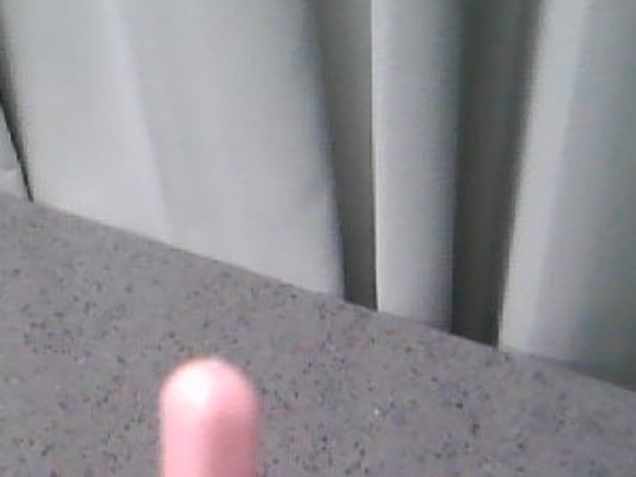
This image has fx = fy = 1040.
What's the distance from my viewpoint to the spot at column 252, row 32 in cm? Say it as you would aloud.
Forty-four centimetres
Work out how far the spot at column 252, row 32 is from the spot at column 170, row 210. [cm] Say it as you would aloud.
Twelve centimetres
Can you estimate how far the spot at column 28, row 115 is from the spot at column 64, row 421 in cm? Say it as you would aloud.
Twenty centimetres
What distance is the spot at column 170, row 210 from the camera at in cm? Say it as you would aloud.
Fifty-three centimetres
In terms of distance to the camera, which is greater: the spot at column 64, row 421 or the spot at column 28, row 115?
The spot at column 28, row 115
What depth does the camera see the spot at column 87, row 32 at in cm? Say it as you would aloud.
Fifty centimetres
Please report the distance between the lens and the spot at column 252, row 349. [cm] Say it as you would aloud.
Forty-seven centimetres
